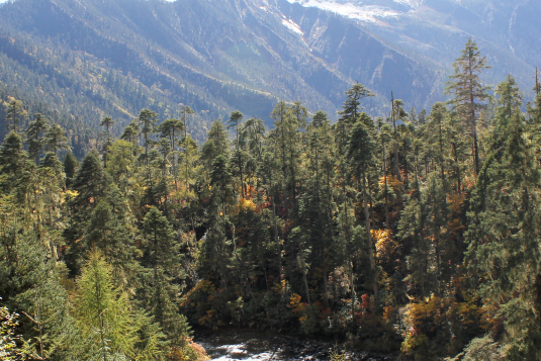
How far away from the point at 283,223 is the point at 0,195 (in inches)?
1353

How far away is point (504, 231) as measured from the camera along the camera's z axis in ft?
83.4

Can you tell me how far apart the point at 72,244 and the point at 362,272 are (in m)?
30.0

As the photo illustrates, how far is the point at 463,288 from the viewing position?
43078mm

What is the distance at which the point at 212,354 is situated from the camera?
147 feet

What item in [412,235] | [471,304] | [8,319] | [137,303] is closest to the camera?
[8,319]

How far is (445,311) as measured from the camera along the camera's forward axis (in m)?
41.7

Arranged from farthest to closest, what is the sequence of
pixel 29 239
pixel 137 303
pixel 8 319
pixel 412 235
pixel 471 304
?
pixel 412 235
pixel 471 304
pixel 137 303
pixel 29 239
pixel 8 319

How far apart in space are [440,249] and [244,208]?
84.2ft

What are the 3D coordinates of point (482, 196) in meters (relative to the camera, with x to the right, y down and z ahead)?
(17.67, 1.49, 42.40)

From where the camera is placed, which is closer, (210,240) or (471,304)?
(471,304)

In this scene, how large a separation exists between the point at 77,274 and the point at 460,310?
31588 millimetres

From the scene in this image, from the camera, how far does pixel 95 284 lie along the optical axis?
23.4 m

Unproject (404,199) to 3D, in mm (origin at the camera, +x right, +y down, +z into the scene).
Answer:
(15041, 2330, 56502)

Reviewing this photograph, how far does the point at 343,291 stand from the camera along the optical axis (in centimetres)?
5181

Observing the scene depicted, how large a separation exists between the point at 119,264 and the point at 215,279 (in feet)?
85.5

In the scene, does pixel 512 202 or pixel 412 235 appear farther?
pixel 412 235

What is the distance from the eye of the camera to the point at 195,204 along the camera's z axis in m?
65.1

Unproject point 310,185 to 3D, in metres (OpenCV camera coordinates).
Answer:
(4.37, 0.70, 54.97)

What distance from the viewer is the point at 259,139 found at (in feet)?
249

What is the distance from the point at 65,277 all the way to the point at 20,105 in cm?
3082

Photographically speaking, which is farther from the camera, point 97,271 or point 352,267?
point 352,267

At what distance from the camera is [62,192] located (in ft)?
183
